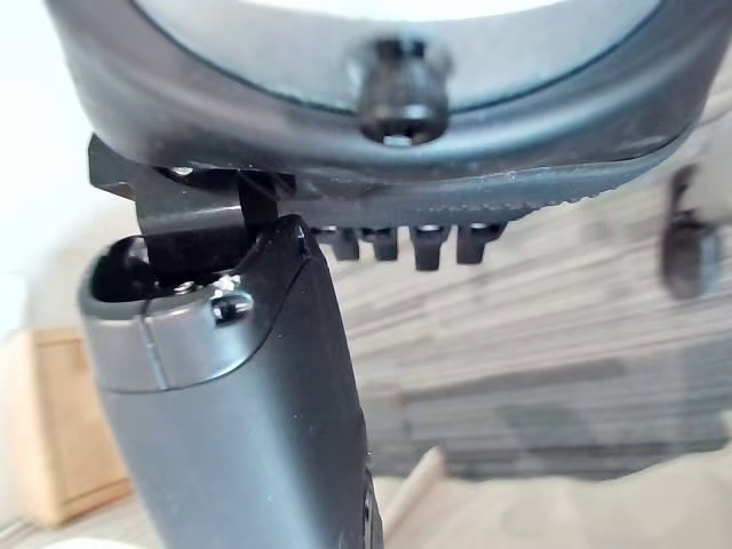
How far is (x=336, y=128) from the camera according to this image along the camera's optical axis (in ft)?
0.168

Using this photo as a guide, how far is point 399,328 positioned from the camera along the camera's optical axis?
75.5 cm

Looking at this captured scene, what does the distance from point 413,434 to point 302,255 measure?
78.1 cm

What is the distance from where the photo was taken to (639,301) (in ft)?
1.738

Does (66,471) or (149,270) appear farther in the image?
(66,471)

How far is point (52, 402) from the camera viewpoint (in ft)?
2.703

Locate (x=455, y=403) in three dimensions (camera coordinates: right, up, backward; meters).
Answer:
(0.168, -0.250, -0.700)

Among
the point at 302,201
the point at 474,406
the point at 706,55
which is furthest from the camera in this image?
the point at 474,406

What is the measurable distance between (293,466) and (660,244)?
0.634 m

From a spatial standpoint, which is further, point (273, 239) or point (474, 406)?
point (474, 406)

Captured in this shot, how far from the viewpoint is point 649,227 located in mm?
515

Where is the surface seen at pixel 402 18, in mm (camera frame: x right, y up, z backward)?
(4, 32, -42)

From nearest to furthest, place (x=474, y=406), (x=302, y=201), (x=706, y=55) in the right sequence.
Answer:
(x=706, y=55), (x=302, y=201), (x=474, y=406)

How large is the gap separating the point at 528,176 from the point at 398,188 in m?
0.025

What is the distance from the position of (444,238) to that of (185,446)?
7.2 cm

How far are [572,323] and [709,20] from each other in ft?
2.019

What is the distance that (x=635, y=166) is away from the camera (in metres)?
0.064

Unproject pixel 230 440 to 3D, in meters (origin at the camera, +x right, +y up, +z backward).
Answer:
(-0.022, -0.025, -0.054)

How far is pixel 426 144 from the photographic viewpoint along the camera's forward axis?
0.052m

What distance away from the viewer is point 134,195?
5.8 centimetres

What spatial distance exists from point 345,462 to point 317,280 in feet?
0.123

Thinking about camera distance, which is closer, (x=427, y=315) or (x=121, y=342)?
(x=121, y=342)

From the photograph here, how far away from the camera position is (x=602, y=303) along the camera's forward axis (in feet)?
1.816
